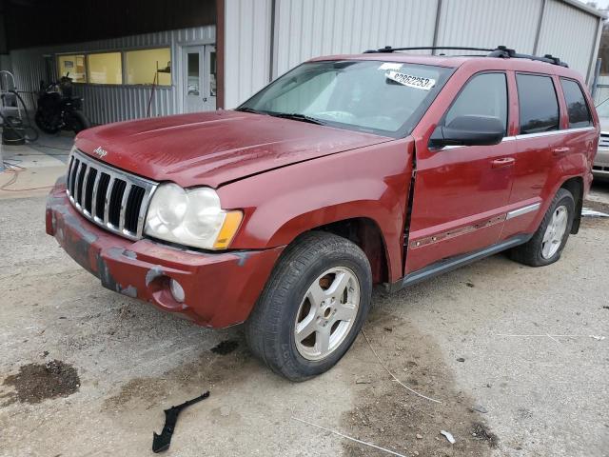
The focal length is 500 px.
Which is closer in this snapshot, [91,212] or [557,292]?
[91,212]

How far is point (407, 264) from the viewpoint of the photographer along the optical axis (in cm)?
312

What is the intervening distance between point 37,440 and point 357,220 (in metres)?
1.90

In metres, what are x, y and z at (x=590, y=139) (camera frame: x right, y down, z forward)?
(2.69, -0.84, 4.73)

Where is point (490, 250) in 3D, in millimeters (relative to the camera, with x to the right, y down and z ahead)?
(1449, 174, 3926)

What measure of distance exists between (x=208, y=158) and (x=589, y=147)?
3926mm

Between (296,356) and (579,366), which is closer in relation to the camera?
(296,356)

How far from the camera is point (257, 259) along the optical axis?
7.48 feet

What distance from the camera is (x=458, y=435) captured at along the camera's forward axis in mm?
2430

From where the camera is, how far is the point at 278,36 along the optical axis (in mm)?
8242

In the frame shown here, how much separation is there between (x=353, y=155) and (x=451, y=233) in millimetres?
1086

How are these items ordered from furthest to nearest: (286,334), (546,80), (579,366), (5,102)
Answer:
(5,102) → (546,80) → (579,366) → (286,334)

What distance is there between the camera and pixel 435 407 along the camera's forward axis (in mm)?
2621

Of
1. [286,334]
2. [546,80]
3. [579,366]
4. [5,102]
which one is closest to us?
[286,334]

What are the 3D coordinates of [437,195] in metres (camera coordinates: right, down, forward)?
(0.82, -0.20, 3.11)

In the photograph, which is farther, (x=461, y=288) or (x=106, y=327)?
(x=461, y=288)

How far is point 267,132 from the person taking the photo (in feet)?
9.71

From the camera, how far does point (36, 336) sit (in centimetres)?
307

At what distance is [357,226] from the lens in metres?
2.98

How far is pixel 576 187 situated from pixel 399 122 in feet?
9.09

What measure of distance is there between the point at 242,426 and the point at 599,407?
1914 mm

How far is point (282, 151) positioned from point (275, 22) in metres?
6.36

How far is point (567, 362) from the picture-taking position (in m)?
3.15
